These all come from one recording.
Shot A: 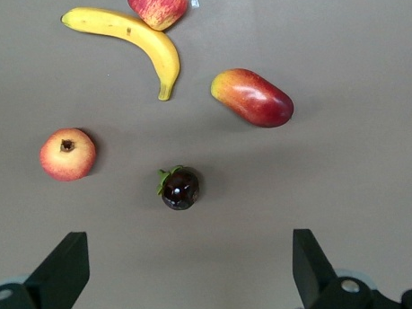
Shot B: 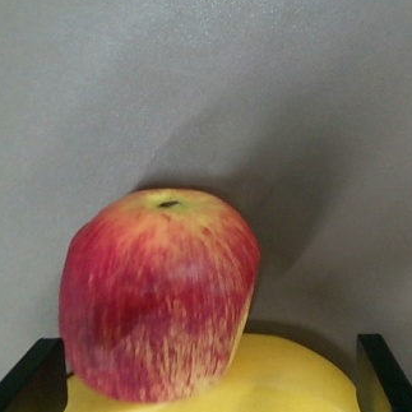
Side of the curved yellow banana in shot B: right.
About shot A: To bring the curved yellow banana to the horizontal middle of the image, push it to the right.
